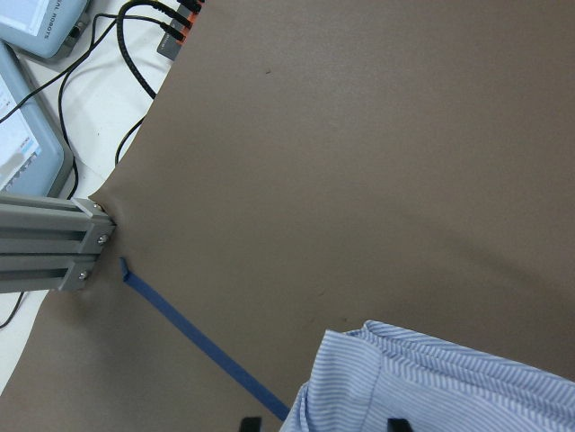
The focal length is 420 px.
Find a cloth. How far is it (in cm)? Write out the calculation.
Location: (378, 373)
Endpoints: (311, 376), (558, 376)
Apparent size = 558 − 311 = 247 px
True size ≈ 12.8 cm
Depth = focal length × true size ÷ apparent size = 420 × 12.8 ÷ 247 = 21.8 cm
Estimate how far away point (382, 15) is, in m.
0.266
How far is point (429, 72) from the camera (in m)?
0.252
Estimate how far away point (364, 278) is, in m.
0.256
